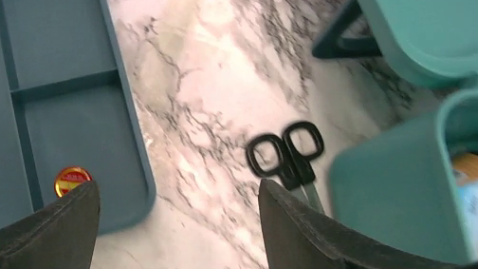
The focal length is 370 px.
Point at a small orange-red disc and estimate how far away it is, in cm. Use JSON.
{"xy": [71, 177], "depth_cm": 25.8}
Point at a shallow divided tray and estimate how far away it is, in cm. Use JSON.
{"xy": [8, 86], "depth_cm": 26.8}
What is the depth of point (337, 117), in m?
0.299
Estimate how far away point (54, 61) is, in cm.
28.3
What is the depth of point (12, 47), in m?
0.282
